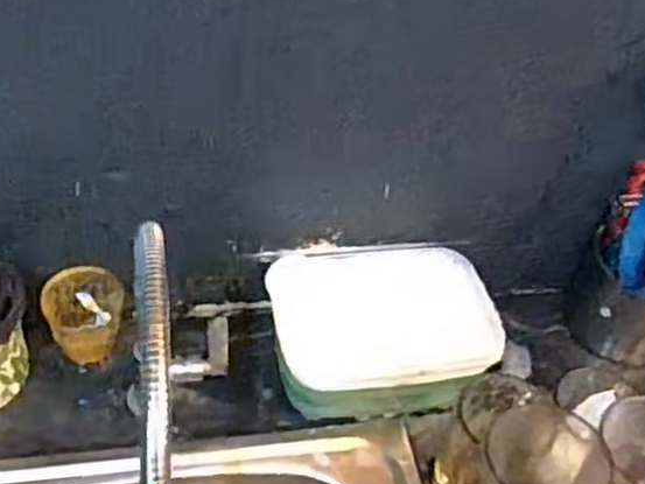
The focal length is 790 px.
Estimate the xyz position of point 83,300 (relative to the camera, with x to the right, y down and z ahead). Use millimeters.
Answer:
(-227, 55, 725)

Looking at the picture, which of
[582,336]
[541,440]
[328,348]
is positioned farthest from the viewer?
[582,336]

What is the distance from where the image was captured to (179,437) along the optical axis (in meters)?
0.722

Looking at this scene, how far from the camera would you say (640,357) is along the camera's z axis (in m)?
0.821

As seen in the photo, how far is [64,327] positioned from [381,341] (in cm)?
29.1

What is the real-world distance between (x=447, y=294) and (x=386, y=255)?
69 millimetres

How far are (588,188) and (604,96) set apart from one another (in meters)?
0.097

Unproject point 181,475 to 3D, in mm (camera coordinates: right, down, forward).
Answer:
(-129, 211, 705)

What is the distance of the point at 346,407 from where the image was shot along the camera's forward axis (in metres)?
0.708

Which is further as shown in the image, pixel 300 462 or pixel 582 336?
pixel 582 336

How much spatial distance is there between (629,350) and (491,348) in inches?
8.30

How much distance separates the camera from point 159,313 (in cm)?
41.1

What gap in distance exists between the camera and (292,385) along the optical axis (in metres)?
0.707

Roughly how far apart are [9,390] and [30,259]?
11.7 cm

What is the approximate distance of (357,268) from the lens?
754mm

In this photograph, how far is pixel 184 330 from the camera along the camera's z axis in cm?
67.6

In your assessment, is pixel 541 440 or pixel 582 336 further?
pixel 582 336

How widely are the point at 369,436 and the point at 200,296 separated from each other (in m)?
0.212

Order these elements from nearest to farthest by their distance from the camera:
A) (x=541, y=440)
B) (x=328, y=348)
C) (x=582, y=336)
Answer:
(x=541, y=440) < (x=328, y=348) < (x=582, y=336)

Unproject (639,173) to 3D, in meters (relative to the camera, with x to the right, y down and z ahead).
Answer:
(0.291, -0.064, 0.753)

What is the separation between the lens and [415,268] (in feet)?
2.485

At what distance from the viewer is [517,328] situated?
81.9 centimetres
